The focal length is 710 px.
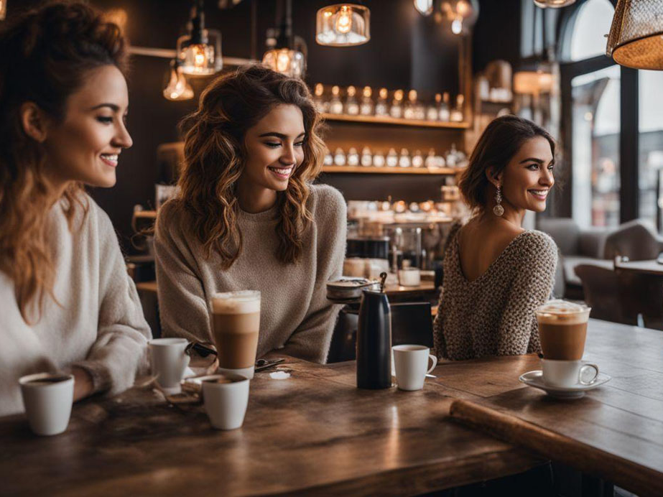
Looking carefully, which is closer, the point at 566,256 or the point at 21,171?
the point at 21,171

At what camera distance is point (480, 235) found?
7.81ft

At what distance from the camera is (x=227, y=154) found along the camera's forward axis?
2287 millimetres

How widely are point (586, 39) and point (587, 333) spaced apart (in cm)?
721

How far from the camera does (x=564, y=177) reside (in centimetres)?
887

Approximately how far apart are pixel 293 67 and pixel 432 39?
4.72 m

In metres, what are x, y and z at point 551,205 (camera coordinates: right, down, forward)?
(2.75, -0.54, 8.86)

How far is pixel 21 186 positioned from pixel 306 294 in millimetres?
1083

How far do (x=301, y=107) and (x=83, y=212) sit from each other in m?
0.93

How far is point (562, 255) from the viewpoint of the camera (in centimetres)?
849

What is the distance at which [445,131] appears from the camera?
29.3ft

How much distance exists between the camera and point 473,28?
9167mm

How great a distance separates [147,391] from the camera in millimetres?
1580

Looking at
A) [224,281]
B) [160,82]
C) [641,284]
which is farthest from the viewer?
[160,82]

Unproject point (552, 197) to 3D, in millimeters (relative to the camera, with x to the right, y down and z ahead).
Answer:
(2753, -630, 8828)

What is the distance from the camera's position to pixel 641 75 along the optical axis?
25.6 feet

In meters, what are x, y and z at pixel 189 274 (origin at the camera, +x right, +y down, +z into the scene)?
(-0.44, 0.08, 2.24)

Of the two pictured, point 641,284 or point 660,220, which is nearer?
point 641,284

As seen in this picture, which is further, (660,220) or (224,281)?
(660,220)

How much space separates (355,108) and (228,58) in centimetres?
146

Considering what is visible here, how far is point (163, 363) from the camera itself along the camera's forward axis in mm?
1542

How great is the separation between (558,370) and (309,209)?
1169mm

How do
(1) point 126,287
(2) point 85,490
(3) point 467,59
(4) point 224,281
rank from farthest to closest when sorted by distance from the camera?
(3) point 467,59
(4) point 224,281
(1) point 126,287
(2) point 85,490
